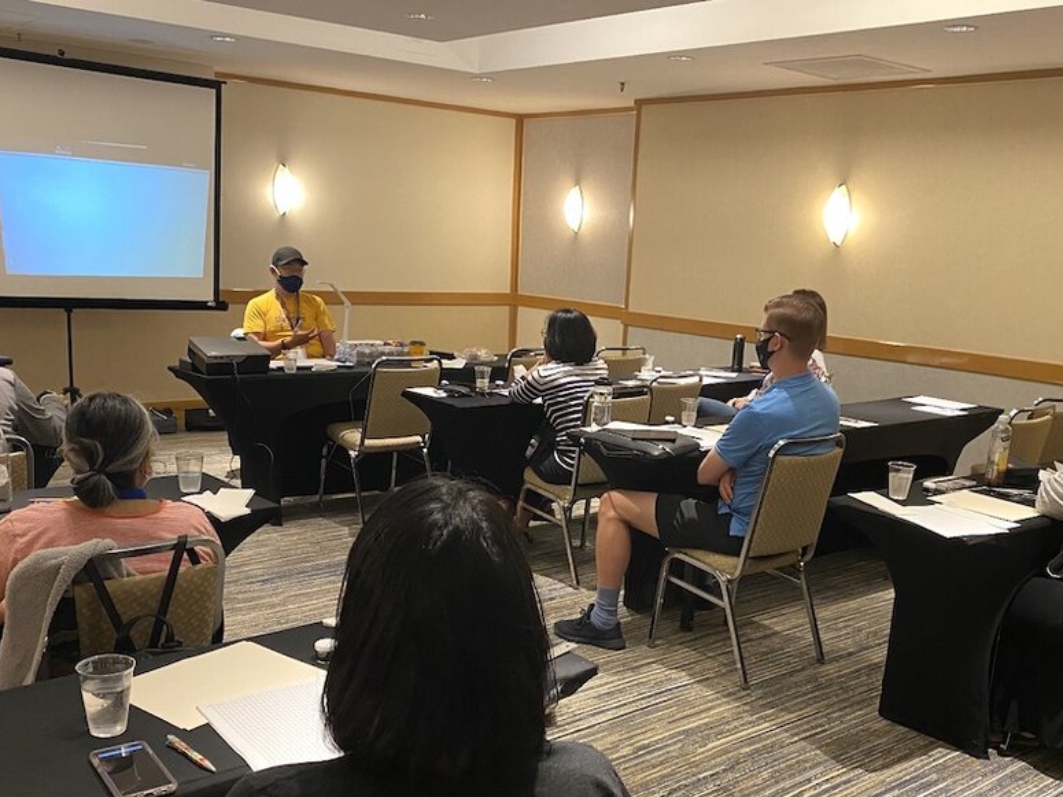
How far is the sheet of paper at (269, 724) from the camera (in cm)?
161.6
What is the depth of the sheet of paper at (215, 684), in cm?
175.9
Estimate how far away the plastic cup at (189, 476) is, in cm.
300.2
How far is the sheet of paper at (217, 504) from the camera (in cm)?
287.7
